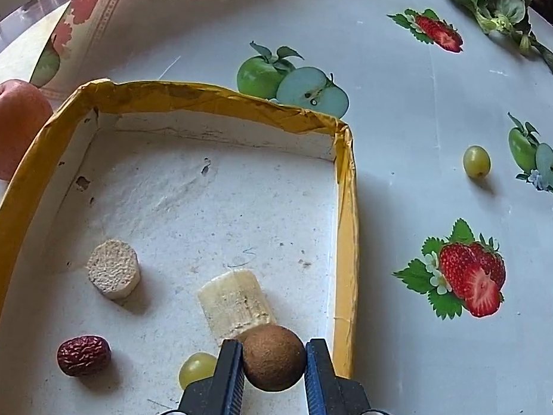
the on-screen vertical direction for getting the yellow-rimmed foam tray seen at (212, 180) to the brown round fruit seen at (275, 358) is down
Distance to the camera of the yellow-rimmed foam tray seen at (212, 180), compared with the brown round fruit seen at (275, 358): farther.
